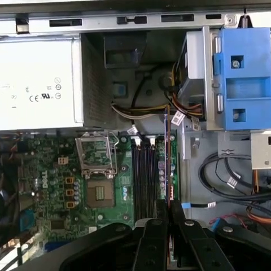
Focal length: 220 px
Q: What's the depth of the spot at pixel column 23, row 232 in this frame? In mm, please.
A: 340 mm
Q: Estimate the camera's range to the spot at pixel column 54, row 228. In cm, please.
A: 34.9 cm
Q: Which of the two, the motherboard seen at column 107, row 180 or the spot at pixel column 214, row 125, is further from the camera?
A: the motherboard seen at column 107, row 180
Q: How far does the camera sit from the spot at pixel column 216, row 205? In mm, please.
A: 339 mm
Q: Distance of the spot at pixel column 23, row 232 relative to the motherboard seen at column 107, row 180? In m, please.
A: 0.146 m
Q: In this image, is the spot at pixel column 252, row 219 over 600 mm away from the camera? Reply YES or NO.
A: NO
